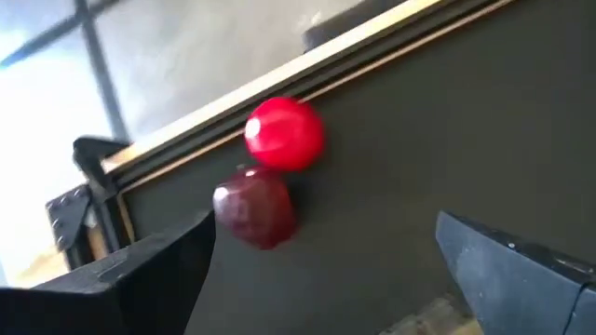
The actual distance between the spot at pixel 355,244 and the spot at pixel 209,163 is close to 17.5 centimeters.
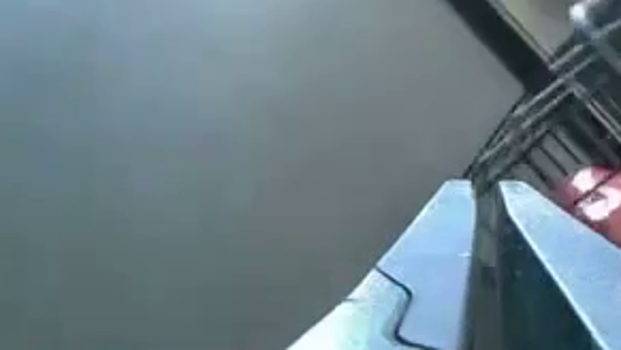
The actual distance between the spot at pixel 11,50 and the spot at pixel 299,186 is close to 11.7 centimeters.
